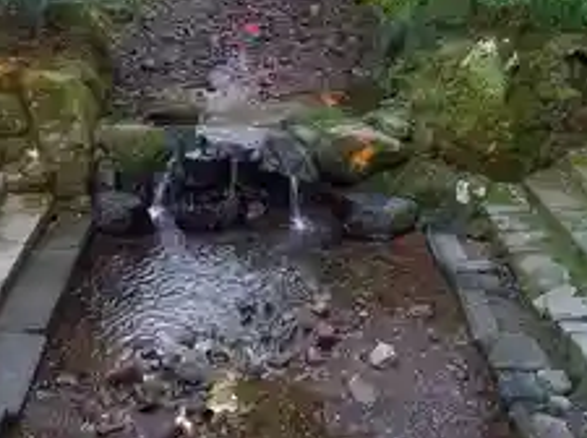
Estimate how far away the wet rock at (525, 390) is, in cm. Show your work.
Edges: (497, 388), (545, 388)
True size ~ 27.9 cm
Apparent size = 545 - 497 = 48 px
Focal length ~ 1030 px
Distance = focal length * true size / apparent size = 1030 * 27.9 / 48 = 598.7 cm
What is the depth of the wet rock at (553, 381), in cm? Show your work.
Edges: (541, 369), (566, 394)
True size ~ 20.6 cm
Apparent size = sqrt((566 - 541)**2 + (394 - 369)**2) = 35 px
Distance = focal length * true size / apparent size = 1030 * 20.6 / 35 = 606.2 cm
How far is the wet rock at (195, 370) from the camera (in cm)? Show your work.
Edges: (173, 369), (212, 369)
True size ~ 23.9 cm
Apparent size = 212 - 173 = 39 px
Distance = focal length * true size / apparent size = 1030 * 23.9 / 39 = 631.2 cm
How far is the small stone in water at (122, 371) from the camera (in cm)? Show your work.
Edges: (106, 375), (142, 375)
True size ~ 21.9 cm
Apparent size = 142 - 106 = 36 px
Distance = focal length * true size / apparent size = 1030 * 21.9 / 36 = 626.6 cm
